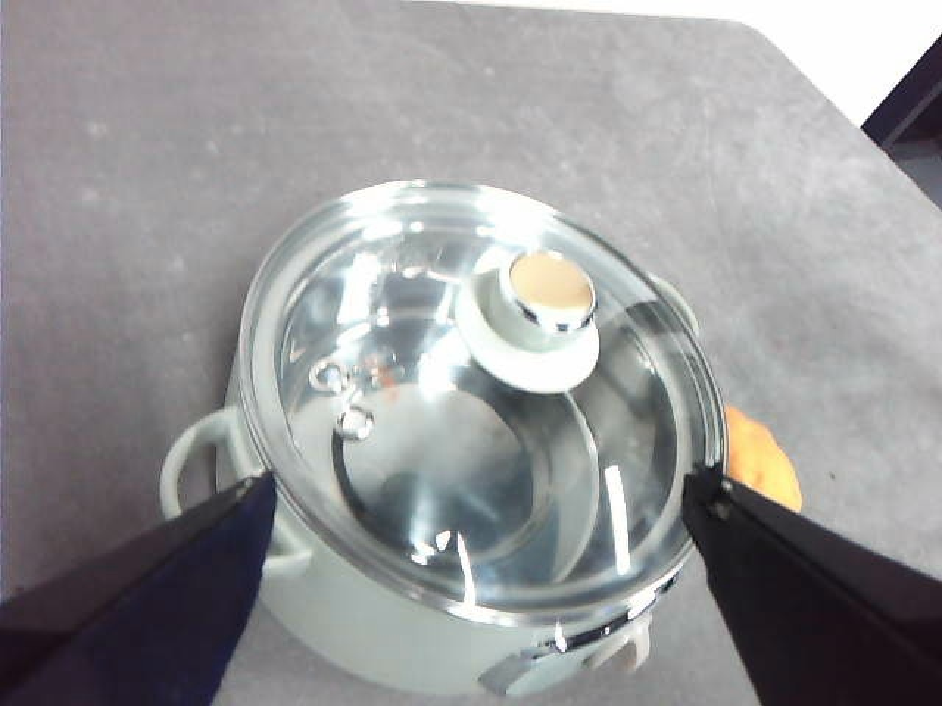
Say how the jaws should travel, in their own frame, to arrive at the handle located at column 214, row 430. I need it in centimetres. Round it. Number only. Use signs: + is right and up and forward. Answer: (-11, -6, 13)
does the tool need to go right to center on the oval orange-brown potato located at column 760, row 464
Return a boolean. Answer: true
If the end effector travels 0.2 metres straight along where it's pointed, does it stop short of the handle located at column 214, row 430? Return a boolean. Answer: false
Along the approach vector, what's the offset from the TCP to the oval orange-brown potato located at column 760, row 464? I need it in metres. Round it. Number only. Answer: 0.27
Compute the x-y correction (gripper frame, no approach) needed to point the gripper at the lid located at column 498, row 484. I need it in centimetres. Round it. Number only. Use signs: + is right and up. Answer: (1, -14)
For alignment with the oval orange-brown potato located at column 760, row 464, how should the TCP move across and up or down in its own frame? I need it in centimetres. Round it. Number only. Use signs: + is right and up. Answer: (18, -15)
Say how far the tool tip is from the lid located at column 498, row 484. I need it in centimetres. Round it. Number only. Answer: 27
